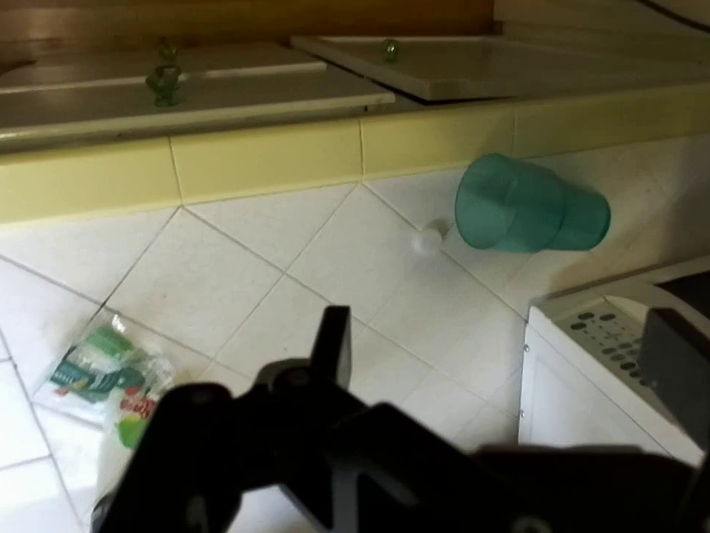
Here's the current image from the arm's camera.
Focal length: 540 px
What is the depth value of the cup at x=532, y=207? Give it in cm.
47.1 cm
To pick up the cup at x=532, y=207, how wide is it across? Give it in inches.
3.2 in
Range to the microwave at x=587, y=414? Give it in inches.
21.6 in
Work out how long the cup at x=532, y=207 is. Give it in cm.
15.4 cm
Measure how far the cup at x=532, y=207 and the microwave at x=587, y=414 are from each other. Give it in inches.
9.0 in
